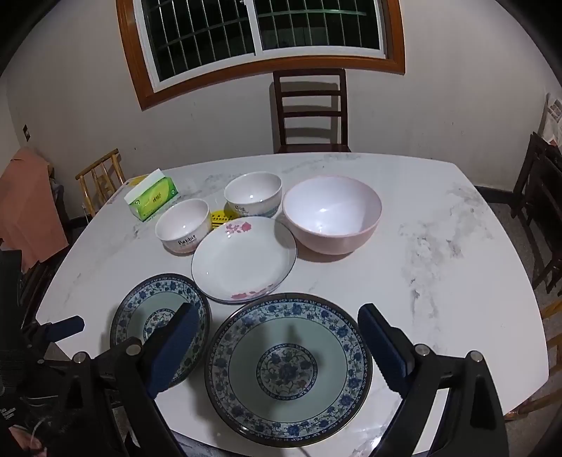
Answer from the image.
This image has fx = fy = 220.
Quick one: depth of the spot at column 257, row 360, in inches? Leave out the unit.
9.5

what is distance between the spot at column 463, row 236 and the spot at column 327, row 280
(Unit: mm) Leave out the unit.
312

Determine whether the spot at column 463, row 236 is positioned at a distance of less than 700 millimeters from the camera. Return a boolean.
True

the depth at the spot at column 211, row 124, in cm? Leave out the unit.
107.5

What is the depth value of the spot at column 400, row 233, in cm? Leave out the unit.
35.2

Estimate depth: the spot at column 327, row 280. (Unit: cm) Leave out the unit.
31.2

